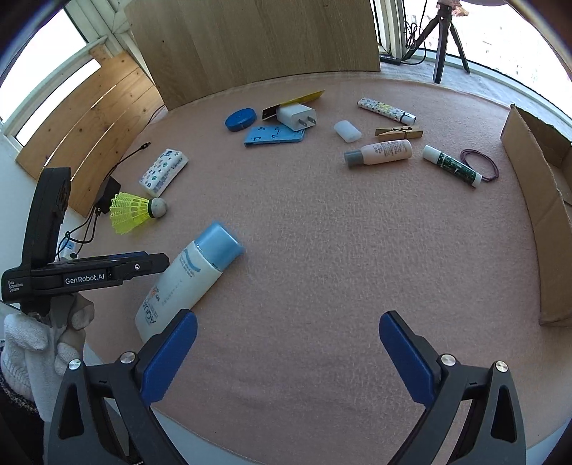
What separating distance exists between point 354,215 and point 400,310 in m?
0.088

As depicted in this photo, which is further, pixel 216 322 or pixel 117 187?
pixel 117 187

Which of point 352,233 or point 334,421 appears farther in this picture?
point 352,233

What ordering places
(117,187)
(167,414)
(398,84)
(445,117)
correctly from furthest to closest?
(117,187) > (398,84) > (445,117) > (167,414)

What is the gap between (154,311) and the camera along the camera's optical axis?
16.7cm

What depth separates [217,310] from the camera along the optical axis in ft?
0.593

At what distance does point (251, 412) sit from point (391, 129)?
1.003 feet

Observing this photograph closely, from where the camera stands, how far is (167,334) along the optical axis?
79mm

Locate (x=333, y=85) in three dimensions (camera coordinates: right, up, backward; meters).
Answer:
(0.077, 0.273, -0.292)

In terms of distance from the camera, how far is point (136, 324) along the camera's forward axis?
174mm

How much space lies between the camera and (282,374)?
145 mm

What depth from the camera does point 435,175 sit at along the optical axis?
17.6cm

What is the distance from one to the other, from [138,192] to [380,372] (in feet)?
1.365

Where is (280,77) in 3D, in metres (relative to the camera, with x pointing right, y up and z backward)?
(-0.013, 0.355, -0.358)

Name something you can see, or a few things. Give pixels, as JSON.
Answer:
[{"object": "cardboard box", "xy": [543, 200]}]

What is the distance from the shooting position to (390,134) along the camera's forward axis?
0.200m

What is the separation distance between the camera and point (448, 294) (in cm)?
13.4

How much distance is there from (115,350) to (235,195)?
0.813ft
